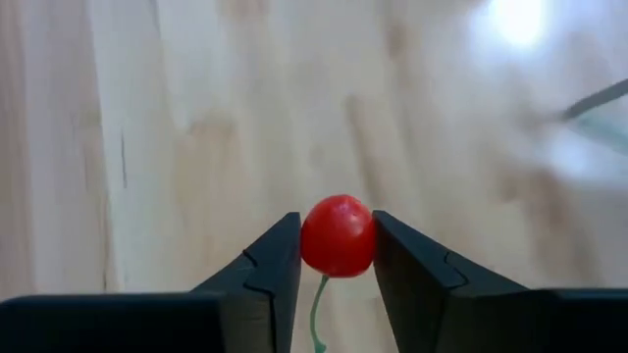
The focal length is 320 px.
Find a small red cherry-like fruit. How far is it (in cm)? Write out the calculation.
Pixel: (339, 226)
Edges: (338, 195), (338, 277)
Apparent size = 277 - 195 = 82 px
Real size ≈ 2.5 cm
Distance from the camera = focal length · real size / apparent size = 320 · 2.5 / 82 = 9.8 cm
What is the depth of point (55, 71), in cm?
21.6
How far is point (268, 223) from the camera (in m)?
0.223
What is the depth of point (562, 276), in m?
0.259
